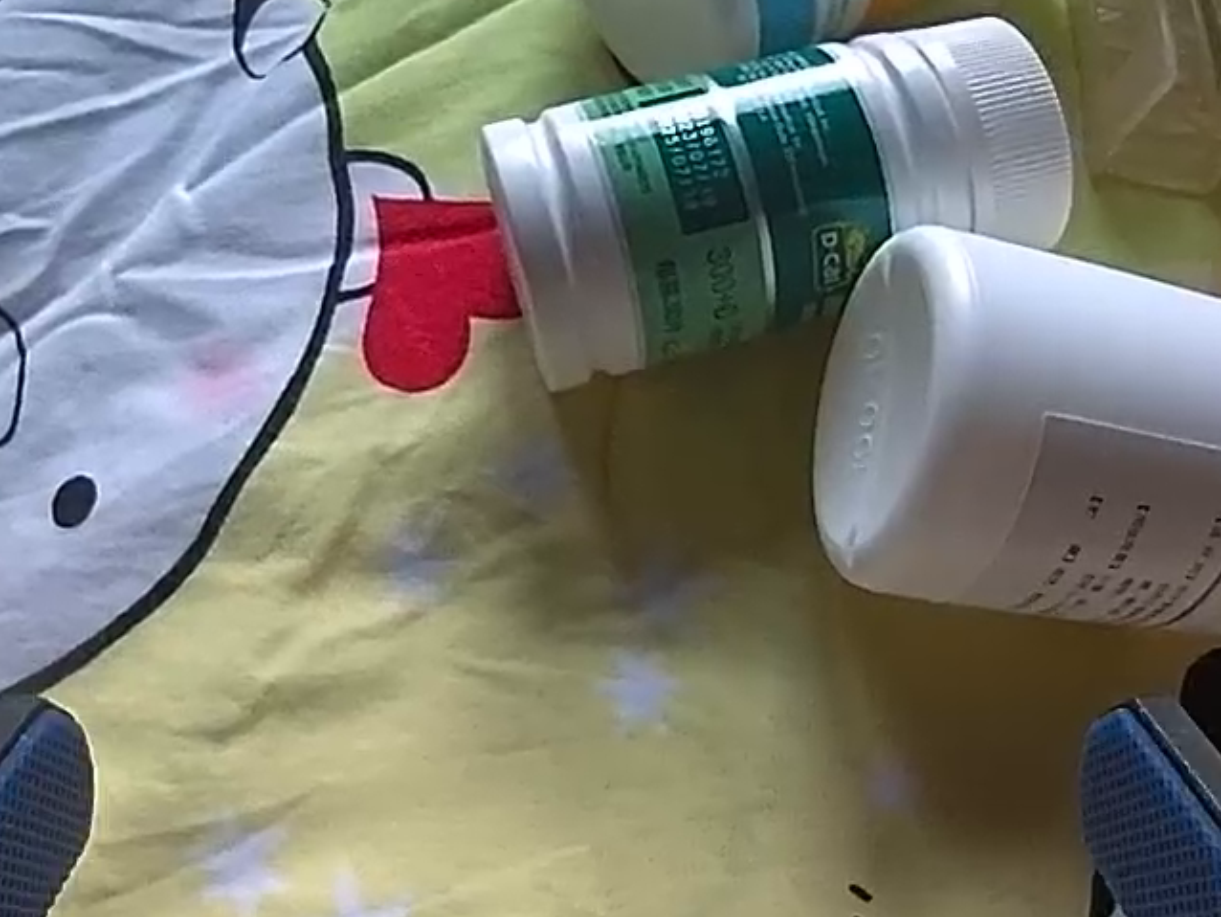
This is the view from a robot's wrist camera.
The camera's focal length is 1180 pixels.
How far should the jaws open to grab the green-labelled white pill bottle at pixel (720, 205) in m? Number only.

0.036

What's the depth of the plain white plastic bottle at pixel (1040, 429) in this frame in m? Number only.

0.120

